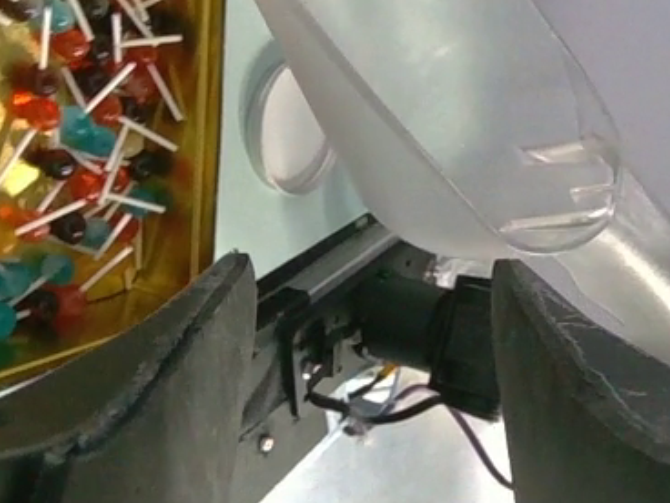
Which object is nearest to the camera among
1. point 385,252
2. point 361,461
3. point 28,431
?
point 28,431

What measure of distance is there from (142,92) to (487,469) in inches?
26.92

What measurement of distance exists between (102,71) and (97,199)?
56mm

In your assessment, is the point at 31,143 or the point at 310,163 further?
the point at 310,163

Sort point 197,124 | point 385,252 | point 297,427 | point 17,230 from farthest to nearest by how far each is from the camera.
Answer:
point 385,252 > point 297,427 > point 197,124 > point 17,230

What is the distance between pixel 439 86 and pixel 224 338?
7.4 centimetres

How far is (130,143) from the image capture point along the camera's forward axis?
0.36 meters

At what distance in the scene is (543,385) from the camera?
0.324 feet

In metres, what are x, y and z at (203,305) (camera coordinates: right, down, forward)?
(-0.019, 0.008, 0.116)

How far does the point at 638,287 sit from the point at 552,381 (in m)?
0.10

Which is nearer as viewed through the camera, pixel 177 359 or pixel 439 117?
pixel 177 359

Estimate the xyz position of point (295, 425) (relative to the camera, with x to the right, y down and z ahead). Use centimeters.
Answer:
(-2.5, 11.6, 54.4)

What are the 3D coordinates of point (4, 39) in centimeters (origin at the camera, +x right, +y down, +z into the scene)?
(-13.1, -8.5, 31.2)

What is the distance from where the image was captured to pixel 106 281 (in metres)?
0.38

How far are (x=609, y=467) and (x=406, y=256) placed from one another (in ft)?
1.82

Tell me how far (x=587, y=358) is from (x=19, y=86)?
29.0 centimetres

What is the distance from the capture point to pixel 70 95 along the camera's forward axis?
1.114 ft

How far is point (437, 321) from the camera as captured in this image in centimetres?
54.4

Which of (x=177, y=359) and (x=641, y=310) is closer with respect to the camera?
(x=177, y=359)

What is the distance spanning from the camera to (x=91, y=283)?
35.6 cm

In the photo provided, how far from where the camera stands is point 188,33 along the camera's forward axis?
0.35 m

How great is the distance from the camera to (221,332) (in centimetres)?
11.4

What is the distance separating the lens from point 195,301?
0.12 m
